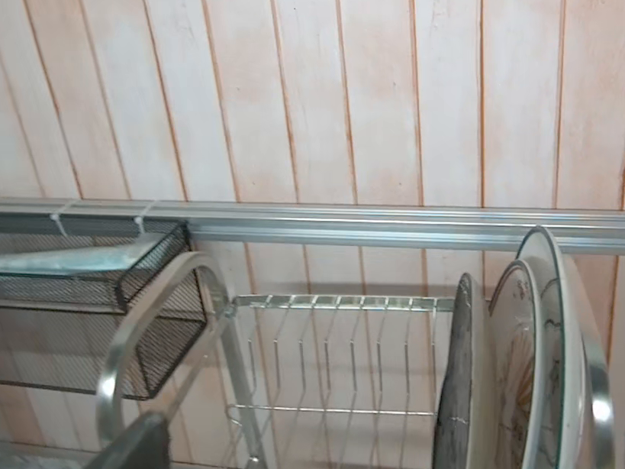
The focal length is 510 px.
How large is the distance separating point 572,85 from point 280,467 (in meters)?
0.635

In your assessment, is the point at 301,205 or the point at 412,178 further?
the point at 301,205

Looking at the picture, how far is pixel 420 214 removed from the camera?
0.548 metres

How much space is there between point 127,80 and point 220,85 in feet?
0.365

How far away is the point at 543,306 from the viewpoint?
30.7 cm

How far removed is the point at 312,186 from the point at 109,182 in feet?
0.855

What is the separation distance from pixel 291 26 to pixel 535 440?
1.347 ft

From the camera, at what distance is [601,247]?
1.582 feet

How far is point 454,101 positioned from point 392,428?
42.4cm

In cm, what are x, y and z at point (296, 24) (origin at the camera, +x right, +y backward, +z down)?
(-1.6, -51.3, -20.2)

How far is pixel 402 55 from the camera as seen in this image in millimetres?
492

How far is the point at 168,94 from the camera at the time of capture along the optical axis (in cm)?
60.0

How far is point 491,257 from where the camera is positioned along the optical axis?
0.559m

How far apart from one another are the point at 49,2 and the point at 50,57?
0.060 meters

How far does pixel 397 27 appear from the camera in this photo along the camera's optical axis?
0.480 metres

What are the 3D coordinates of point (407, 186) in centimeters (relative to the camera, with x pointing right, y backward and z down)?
(10.7, -56.1, -5.1)

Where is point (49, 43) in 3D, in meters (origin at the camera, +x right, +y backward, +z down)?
(-0.292, -0.616, -0.206)

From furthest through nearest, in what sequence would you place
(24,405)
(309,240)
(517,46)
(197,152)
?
(24,405) > (197,152) > (309,240) > (517,46)

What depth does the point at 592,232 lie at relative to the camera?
1.588 feet

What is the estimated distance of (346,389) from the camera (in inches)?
28.16

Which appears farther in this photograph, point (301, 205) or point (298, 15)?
point (301, 205)

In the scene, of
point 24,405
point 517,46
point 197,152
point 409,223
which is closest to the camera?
point 517,46

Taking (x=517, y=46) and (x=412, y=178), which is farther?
(x=412, y=178)
